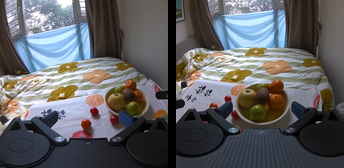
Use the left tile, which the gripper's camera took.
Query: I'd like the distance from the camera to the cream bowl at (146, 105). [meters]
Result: 0.338 meters
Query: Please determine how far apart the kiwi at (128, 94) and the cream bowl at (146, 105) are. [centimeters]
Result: 9.8 centimeters
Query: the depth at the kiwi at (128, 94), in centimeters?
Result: 34.6 centimeters
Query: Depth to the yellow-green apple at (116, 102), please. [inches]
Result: 13.3 inches
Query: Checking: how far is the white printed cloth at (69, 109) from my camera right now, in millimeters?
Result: 413 millimeters
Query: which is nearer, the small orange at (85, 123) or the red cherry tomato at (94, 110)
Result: The small orange
